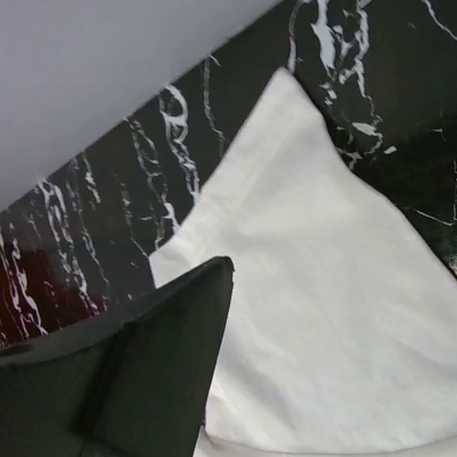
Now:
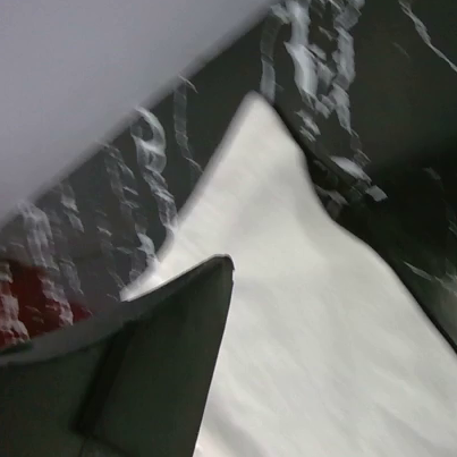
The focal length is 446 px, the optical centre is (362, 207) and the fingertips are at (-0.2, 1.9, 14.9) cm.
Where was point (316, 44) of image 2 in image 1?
[337, 23]
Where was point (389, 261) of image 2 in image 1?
[402, 209]
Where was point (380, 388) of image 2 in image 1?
[393, 321]
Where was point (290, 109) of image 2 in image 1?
[312, 79]
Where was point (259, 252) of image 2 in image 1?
[281, 208]
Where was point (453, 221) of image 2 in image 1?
out of view
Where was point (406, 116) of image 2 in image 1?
[416, 83]
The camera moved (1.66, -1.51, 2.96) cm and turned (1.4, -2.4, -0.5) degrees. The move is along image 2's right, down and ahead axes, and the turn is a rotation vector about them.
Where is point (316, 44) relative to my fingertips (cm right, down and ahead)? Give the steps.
Match in image 1: (337, 23)
Lens distortion: small
Corrected for the turn = (337, 23) rotated by (-1.4, 2.4, 0.5) degrees = (357, 36)
Disparity in x = 357 - 316 = 41 px
Pixels from centre = 357 - 362 = -5 px
Depth = (focal length * move right - pixels from centre * move ahead) / disparity = (446 * 1.66 - (-5) * 2.96) / 41 = (740.36 - (-14.8)) / 41 = 755.16 / 41 = 18.4 cm
Right of the camera = (x - centre x) * depth / focal length = (316 - 362) * 18.4 / 446 = -1.9 cm
Down from the camera = (y - centre y) * depth / focal length = (44 - 207) * 18.4 / 446 = -6.7 cm
From the fingertips = (right, down, depth) - fingertips = (-1.9, -6.7, 18.4) - (-0.2, 1.9, 14.9) = (-1.7, -8.6, 3.5) cm
If I closed now, would that point be between the fingertips? no
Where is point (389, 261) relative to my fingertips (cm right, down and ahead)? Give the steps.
Match in image 1: (402, 209)
Lens distortion: small
Corrected for the turn = (402, 209) rotated by (-1.4, 2.4, 0.5) degrees = (421, 220)
Disparity in y = 220 - 261 = -41 px
Pixels from centre = 220 - 207 = 13 px
Depth = (focal length * move down - pixels from centre * move ahead) / disparity = (446 * (-1.51) - 13 * 2.96) / (-41) = (-673.46 - 38.48) / (-41) = -711.94 / (-41) = 17.4 cm
Right of the camera = (x - centre x) * depth / focal length = (389 - 362) * 17.4 / 446 = 1.1 cm
Down from the camera = (y - centre y) * depth / focal length = (261 - 207) * 17.4 / 446 = 2.1 cm
From the fingertips = (right, down, depth) - fingertips = (1.1, 2.1, 17.4) - (-0.2, 1.9, 14.9) = (1.3, 0.2, 2.5) cm
If I closed now, would that point be between the fingertips? no
